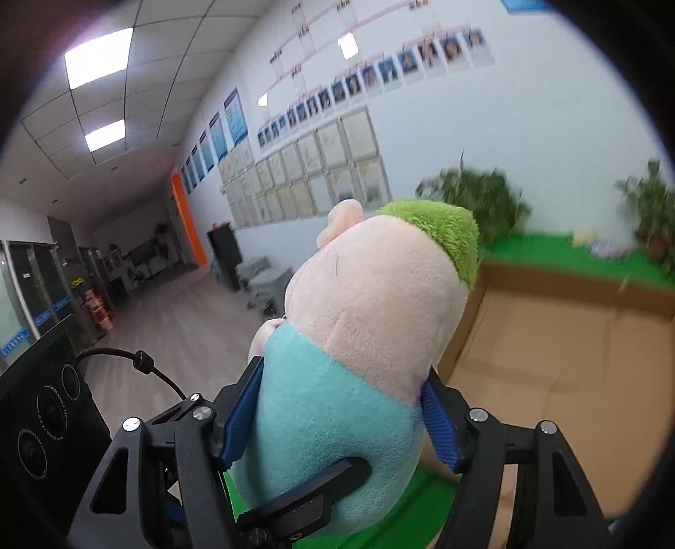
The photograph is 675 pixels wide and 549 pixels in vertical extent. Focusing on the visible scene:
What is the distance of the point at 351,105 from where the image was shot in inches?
50.43

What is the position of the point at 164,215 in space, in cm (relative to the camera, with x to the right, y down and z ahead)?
(-463.0, -201.6, 554.0)

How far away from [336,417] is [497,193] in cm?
110.4

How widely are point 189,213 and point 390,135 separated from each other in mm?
4931

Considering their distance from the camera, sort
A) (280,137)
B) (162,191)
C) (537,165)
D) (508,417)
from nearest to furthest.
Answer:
1. (508,417)
2. (537,165)
3. (280,137)
4. (162,191)

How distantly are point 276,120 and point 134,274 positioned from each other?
603.3cm

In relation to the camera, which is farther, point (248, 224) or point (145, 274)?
point (145, 274)

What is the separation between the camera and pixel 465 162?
103.0cm

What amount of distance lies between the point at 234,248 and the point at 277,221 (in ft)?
4.143

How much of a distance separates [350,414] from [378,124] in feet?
5.042

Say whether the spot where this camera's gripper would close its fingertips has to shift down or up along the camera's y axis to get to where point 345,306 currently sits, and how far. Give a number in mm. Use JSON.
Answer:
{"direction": "up", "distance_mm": 31}

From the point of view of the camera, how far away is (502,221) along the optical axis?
2.714 ft

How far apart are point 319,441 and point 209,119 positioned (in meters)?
3.746

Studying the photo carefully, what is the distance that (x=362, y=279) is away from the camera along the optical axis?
9.8 cm

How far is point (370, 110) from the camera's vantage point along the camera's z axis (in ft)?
4.016

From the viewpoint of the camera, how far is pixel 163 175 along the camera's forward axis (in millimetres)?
4737

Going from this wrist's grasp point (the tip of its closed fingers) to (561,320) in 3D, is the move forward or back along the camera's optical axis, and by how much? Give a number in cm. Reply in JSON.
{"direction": "forward", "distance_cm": 17.0}

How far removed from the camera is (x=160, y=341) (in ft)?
8.439

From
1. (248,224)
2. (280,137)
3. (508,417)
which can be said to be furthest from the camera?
(248,224)

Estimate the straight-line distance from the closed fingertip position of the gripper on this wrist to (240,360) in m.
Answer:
1.983

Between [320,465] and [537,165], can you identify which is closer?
[320,465]

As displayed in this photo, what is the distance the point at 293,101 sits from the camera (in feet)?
5.075

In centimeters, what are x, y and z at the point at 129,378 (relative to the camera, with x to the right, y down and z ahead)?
(-224.9, 93.0, 198.4)

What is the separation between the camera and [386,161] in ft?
4.404

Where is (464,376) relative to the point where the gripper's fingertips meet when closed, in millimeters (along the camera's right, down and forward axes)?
(185, 89, 210)

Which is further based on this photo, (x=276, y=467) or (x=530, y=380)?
(x=530, y=380)

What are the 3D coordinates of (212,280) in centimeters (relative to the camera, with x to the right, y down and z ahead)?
(-222.4, -19.4, 418.6)
